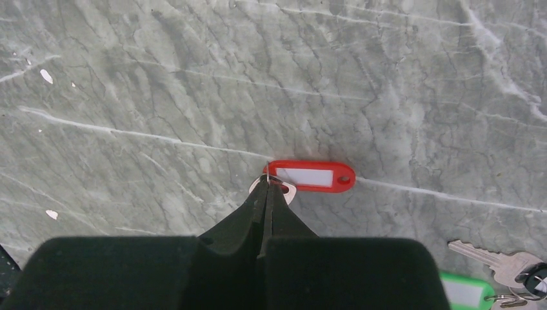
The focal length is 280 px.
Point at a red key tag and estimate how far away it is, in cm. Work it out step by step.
Position in the image: (327, 177)
Edges: (270, 172), (355, 178)
Size in the image = sqrt((355 - 270)^2 + (178 - 172)^2) = 85 px
Real size: about 4.5 cm
Distance = focal length * real size / size in the image = 280 * 4.5 / 85 = 14.8 cm
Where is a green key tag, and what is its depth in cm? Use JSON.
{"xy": [466, 290], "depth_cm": 16.9}
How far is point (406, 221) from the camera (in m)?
0.158
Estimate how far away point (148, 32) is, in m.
0.133
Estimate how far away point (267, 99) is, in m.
0.139
